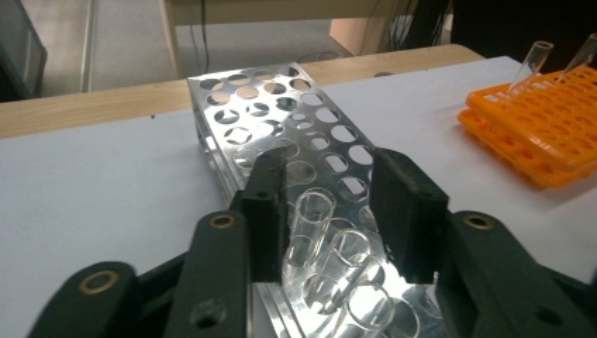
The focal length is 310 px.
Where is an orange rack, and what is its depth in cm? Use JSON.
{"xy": [535, 127], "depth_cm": 30.1}
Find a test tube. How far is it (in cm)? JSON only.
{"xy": [541, 47], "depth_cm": 27.1}
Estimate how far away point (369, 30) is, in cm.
179.6
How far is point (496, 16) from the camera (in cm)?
115.4
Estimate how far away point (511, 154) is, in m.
0.31
